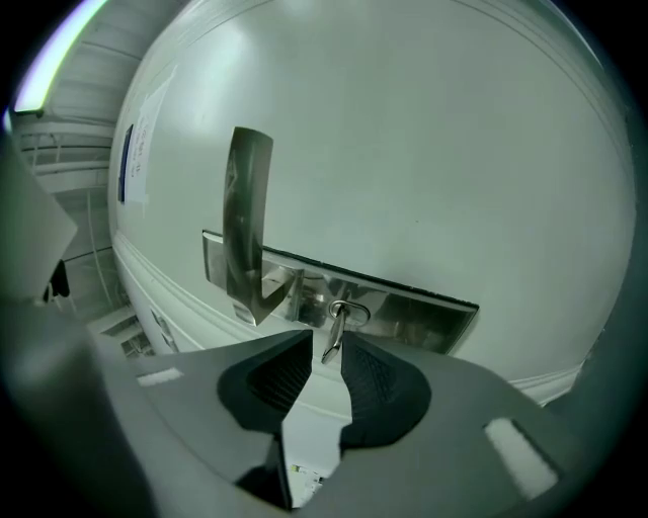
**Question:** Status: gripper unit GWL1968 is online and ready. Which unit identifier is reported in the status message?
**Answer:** GWL1968

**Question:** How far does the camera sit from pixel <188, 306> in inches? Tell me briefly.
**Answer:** Around 8.8 inches.

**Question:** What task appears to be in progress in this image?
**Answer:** The gripper appears to be handling a key at the lock of a door.

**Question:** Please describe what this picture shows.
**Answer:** A wide-angle view shows a gripper with black ridged fingers at a key in the shiny metal lock plate of a pale door, next to a metal handle.

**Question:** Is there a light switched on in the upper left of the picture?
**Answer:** Yes, a bright elongated light is visible in the upper left.

